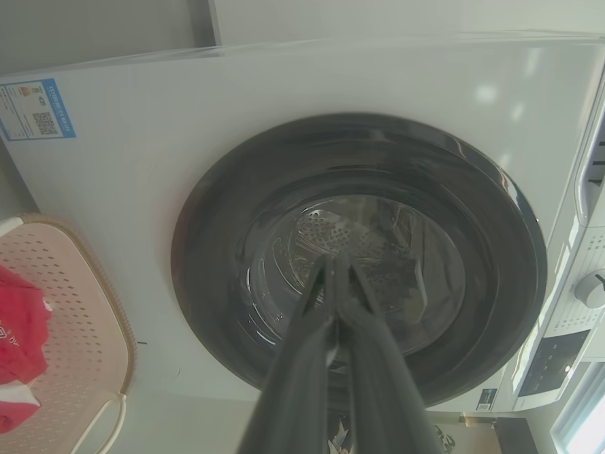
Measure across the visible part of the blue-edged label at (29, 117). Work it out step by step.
True span ≈ 6.8 cm
Endpoints: (25, 82), (32, 139)
Apparent span = √((32 - 25)² + (139 - 82)²) = 57 px
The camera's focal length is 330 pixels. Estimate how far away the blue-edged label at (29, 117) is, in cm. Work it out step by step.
Distance from the camera = focal length × true span / apparent span = 330 × 6.8 / 57 = 39.4 cm
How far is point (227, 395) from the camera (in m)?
0.650
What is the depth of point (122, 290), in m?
0.522
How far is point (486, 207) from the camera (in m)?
0.362
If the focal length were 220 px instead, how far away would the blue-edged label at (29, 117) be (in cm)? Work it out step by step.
Distance from the camera = focal length × true span / apparent span = 220 × 6.8 / 57 = 26.2 cm
